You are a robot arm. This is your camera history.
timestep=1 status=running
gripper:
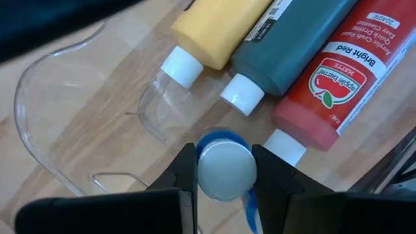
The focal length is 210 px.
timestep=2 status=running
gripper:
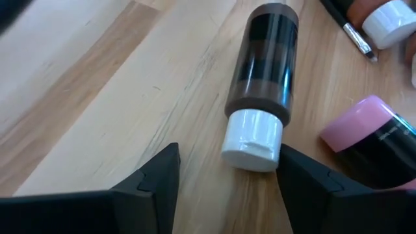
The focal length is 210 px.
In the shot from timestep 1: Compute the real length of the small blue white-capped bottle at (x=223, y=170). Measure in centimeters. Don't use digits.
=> four centimetres
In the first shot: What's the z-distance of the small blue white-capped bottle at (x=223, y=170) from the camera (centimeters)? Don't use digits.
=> nine centimetres
